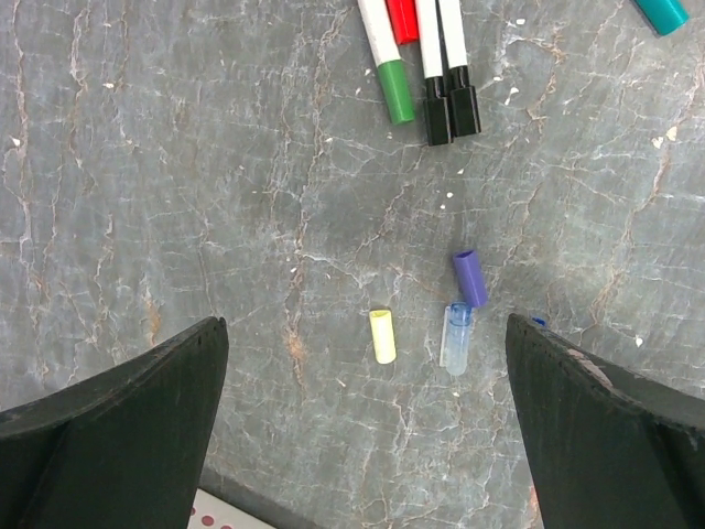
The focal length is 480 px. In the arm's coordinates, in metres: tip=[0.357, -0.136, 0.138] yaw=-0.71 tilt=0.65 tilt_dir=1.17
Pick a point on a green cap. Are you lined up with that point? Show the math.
Green cap: at (391, 72)
Where the gripper would land if lowered vertically: (416, 241)
Gap right in the image ~ -0.013 m
Gap up in the image ~ 0.088 m
Image right, in the arm's axes = (cos(yaw), sin(yaw)) = (cos(-0.71), sin(-0.71)) = (0.758, -0.652)
Image up, in the arm's axes = (-sin(yaw), cos(yaw)) = (0.652, 0.758)
Move = gap right * image right + gap up * image up = -0.013 * (0.758, -0.652) + 0.088 * (0.652, 0.758) = (0.048, 0.075) m
Goal = tip + move = (0.357, -0.136) + (0.048, 0.075) = (0.405, -0.061) m
Distance to move = sqrt(0.048**2 + 0.075**2) = 0.089 m
Lined up (within 0.02 m)? 0.089 >= 0.02, so no
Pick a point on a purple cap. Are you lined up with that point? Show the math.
Purple cap: at (465, 259)
Where the gripper would land if lowered vertically: (416, 241)
Gap right in the image ~ 0.027 m
Gap up in the image ~ -0.007 m
Image right, in the arm's axes = (cos(yaw), sin(yaw)) = (cos(-0.71), sin(-0.71)) = (0.758, -0.652)
Image up, in the arm's axes = (-sin(yaw), cos(yaw)) = (0.652, 0.758)
Move = gap right * image right + gap up * image up = 0.027 * (0.758, -0.652) + (-0.007) * (0.652, 0.758) = (0.016, -0.023) m
Goal = tip + move = (0.357, -0.136) + (0.016, -0.023) = (0.373, -0.159) m
Distance to move = sqrt(0.016**2 + (-0.023)**2) = 0.028 m
Lined up (within 0.02 m)? 0.028 >= 0.02, so no
